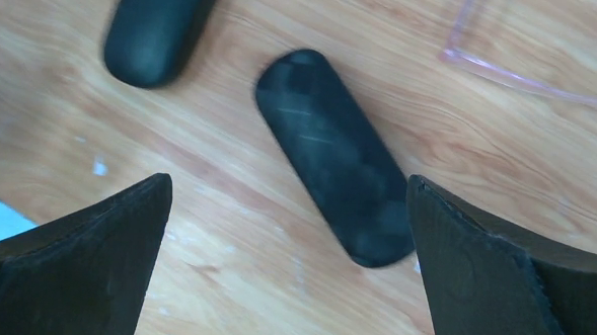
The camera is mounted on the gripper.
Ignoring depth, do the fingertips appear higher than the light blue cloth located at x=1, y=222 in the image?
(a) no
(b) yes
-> (b)
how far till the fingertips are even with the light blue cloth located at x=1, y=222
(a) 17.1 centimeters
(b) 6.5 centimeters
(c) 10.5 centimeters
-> (b)
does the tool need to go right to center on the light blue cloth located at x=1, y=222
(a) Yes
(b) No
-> (b)
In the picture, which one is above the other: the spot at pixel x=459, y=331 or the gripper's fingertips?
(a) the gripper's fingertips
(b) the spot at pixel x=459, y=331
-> (a)
